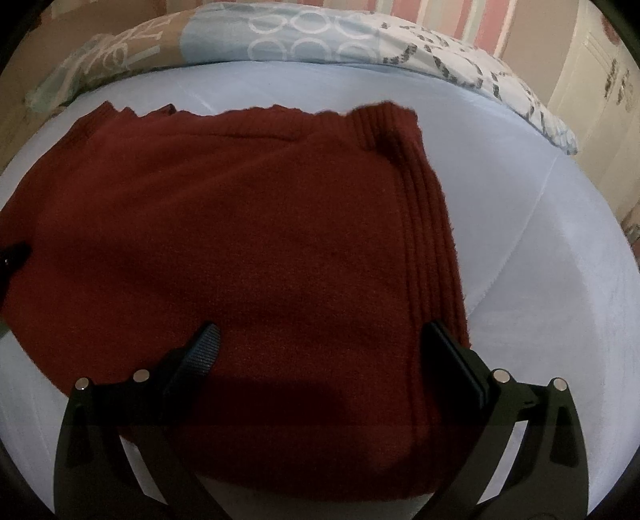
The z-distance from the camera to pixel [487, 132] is 31.7 cm.
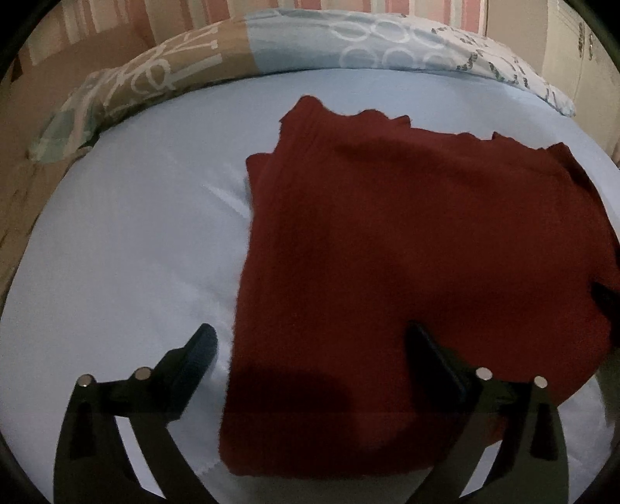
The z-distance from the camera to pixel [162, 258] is 16.1 cm.
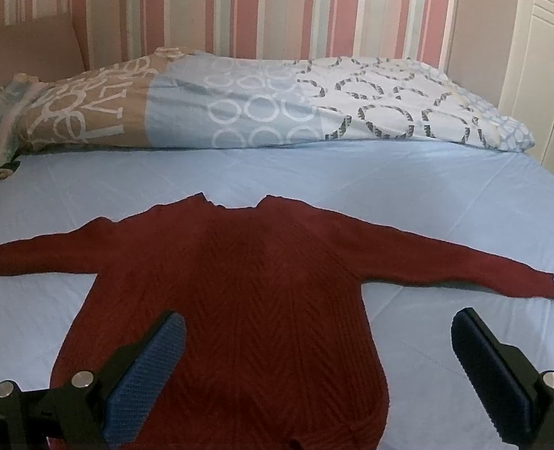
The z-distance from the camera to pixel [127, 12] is 141.7 cm.
